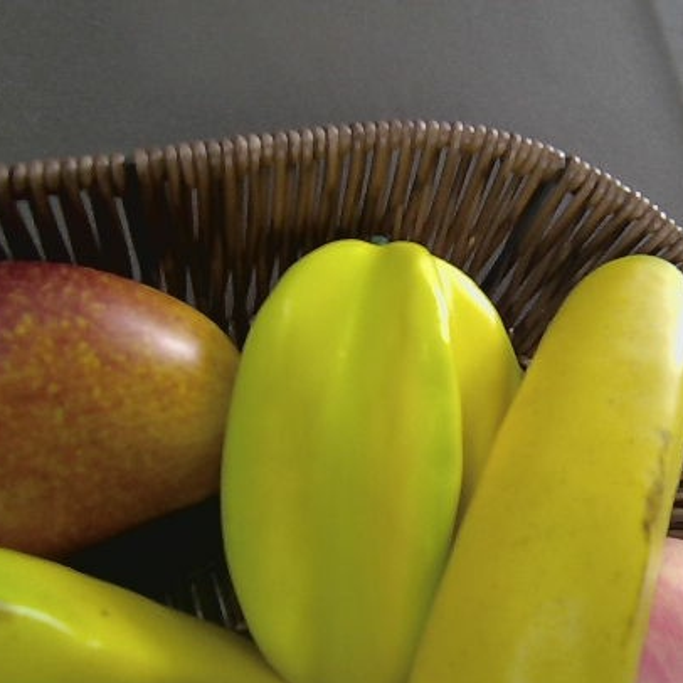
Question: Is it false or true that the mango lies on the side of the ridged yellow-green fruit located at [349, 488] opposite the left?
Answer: False

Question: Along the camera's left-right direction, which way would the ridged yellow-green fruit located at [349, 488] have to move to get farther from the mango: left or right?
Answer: Right

